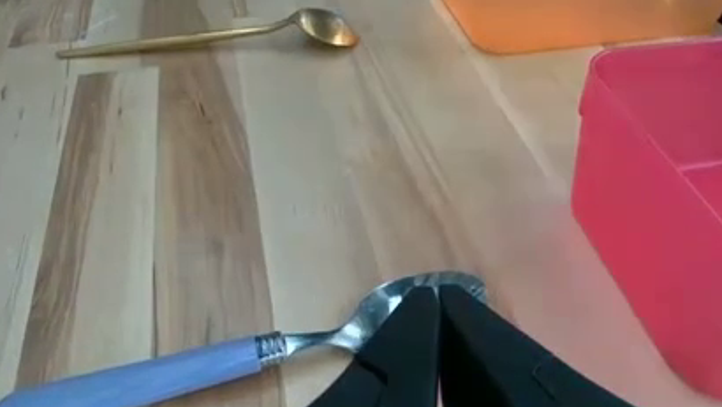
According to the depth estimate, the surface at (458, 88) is 321mm from the camera.
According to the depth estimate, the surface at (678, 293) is 185mm from the camera.
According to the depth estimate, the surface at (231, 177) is 270mm from the camera.
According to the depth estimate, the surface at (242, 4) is 391mm from the camera.
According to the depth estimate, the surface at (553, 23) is 338mm from the camera.
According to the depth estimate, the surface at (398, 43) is 356mm from the camera.
